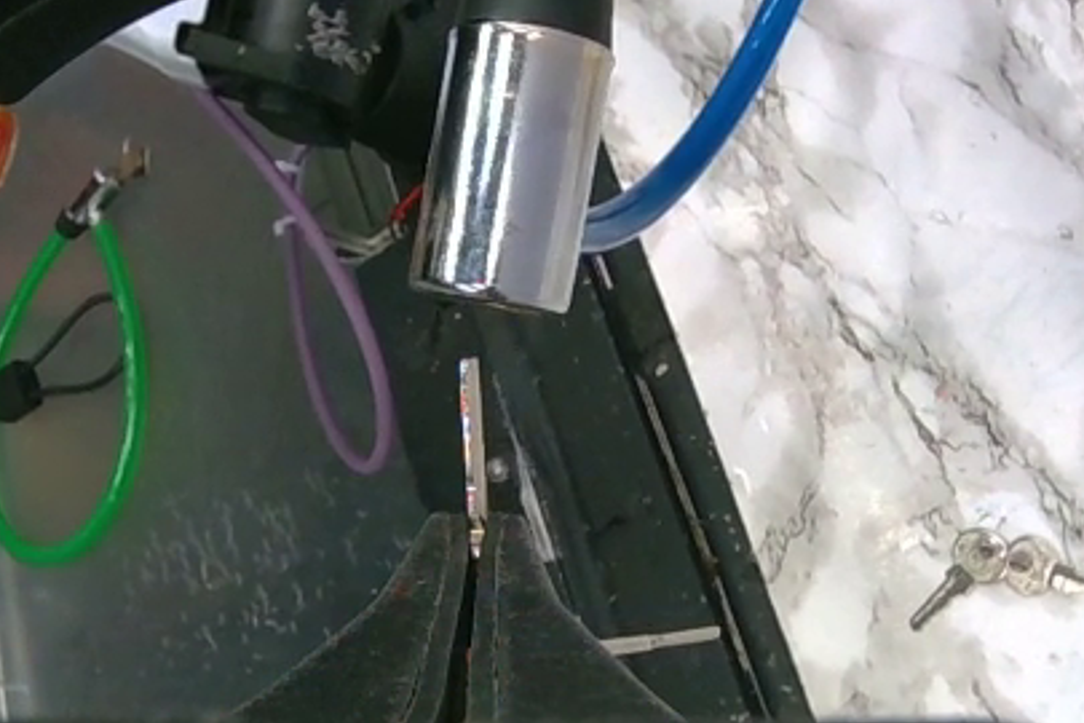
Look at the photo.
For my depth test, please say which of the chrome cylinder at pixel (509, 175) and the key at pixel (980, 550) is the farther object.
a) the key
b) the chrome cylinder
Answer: a
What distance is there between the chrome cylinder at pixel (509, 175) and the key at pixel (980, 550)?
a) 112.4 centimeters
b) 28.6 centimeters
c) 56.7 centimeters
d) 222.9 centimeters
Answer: b
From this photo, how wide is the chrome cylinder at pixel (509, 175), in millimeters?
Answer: 23 millimeters.
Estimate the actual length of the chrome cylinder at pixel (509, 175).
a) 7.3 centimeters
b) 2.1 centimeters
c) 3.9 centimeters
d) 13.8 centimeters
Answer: c
